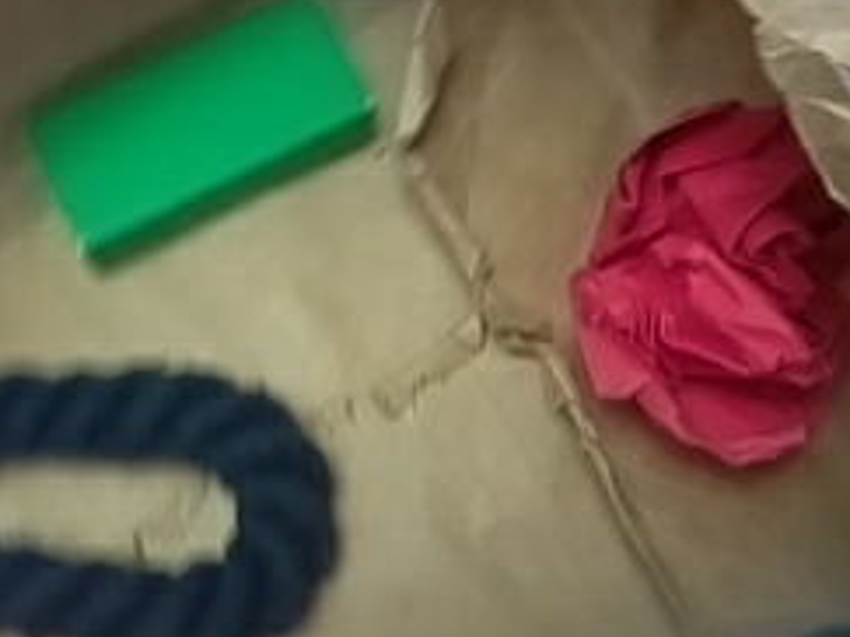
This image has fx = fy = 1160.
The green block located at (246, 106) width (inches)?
1.2 inches
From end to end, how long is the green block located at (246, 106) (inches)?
2.4 inches
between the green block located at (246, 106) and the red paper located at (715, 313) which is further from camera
the green block
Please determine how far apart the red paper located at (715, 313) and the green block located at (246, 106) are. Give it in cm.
9.2 centimeters
